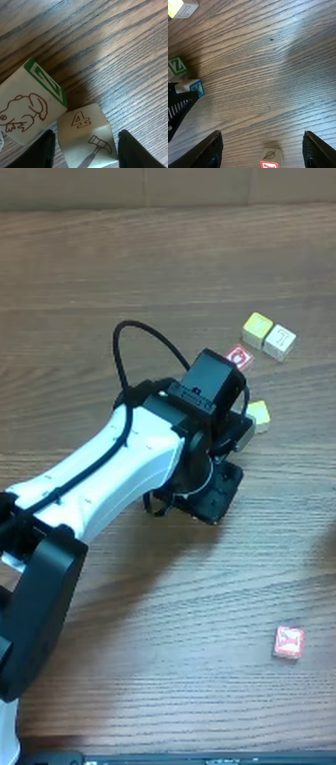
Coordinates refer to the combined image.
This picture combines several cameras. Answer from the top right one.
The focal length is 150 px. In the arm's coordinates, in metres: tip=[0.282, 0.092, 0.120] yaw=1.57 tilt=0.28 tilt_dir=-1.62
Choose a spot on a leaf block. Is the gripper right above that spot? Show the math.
Leaf block: pixel (270, 156)
Where the gripper would land: (287, 72)
Offset right in the image ≈ -0.016 m
Offset up in the image ≈ -0.146 m
Image right, in the arm's axes = (cos(yaw), sin(yaw)) = (cos(1.57), sin(1.57)) = (0.001, 1.000)
Image up, in the arm's axes = (-sin(yaw), cos(yaw)) = (-1.000, 0.001)
Move = offset right × image right + offset up × image up = -0.016 × (0.001, 1.000) + (-0.146) × (-1.000, 0.001) = (0.146, -0.016) m
New position = tip + move = (0.282, 0.092) + (0.146, -0.016) = (0.428, 0.076) m
Distance to move = √(0.146² + (-0.016)²) = 0.147 m
Lined up (within 0.02 m)? 0.147 ≥ 0.02, so no
